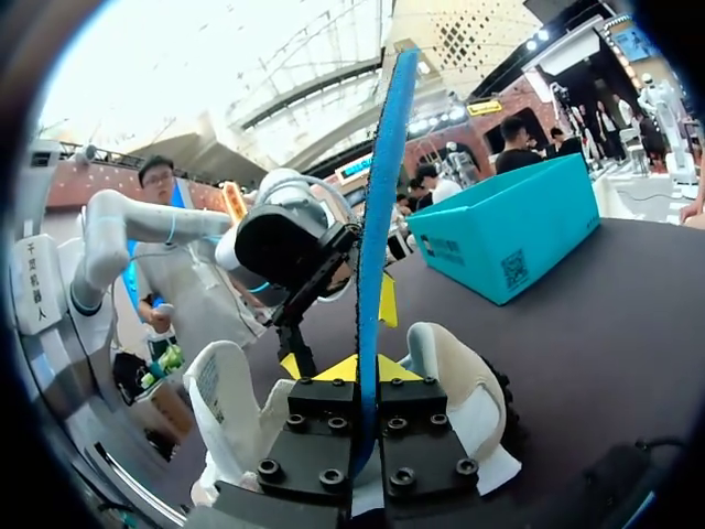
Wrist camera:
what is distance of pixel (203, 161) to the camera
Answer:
4165 mm or so.
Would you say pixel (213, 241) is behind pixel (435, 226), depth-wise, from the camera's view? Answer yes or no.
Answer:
yes
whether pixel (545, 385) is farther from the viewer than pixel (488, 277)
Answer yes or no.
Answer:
no
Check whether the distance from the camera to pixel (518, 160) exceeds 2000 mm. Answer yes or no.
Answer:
no
